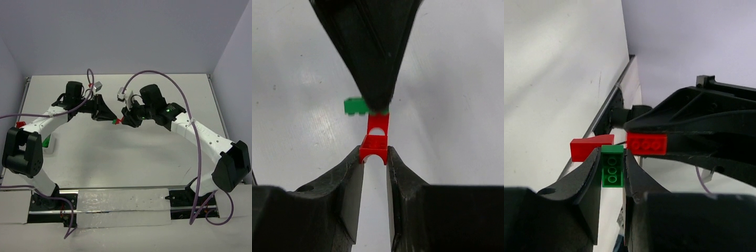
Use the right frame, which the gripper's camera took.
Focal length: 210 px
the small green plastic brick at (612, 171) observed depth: 5.6 in
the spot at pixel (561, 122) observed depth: 16.1 in
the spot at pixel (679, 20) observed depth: 25.2 in
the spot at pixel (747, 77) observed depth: 27.6 in
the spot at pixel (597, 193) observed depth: 4.0 in
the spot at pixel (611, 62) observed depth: 23.5 in
